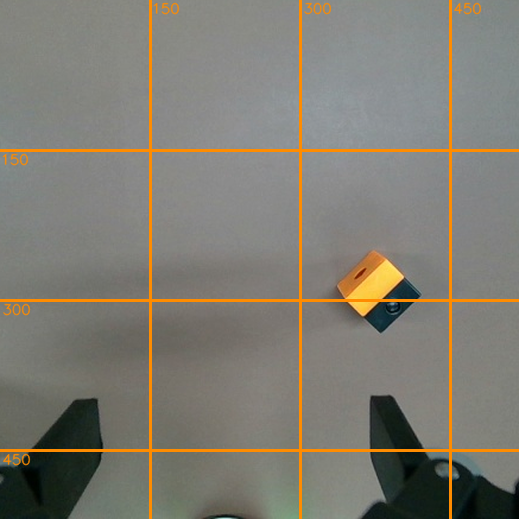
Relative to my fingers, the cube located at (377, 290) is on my right.
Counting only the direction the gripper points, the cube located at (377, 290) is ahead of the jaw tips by 395 millimeters.
